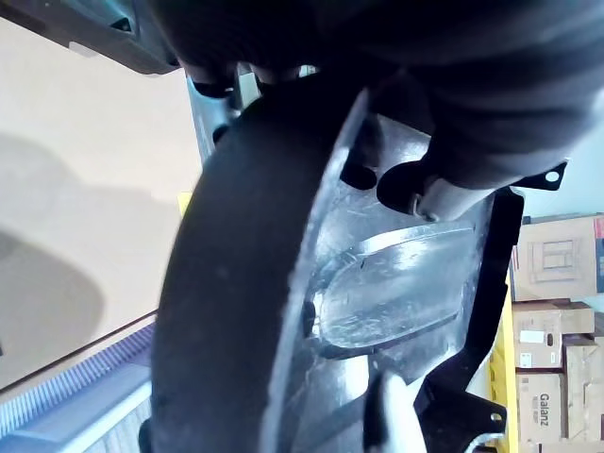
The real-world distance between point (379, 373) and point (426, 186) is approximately 106 millimeters.
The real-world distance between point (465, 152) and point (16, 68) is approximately 270 millimeters.
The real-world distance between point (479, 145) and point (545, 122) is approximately 13 millimeters.
